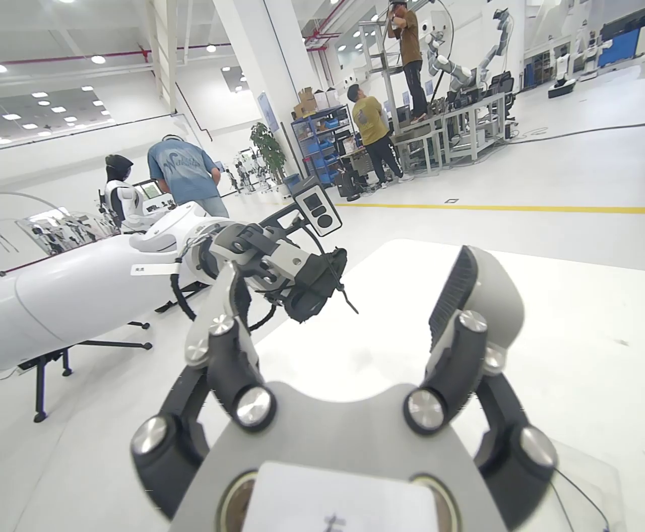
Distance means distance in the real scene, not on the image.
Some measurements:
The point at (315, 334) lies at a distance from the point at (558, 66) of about 23.9 feet.
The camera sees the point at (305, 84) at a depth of 14.9 feet.
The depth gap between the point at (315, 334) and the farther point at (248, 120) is 19.4 feet.
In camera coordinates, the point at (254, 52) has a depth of 13.2 feet.
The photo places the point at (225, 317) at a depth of 0.3 feet.
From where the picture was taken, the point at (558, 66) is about 15.2 feet away.
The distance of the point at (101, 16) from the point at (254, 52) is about 10.3 feet.
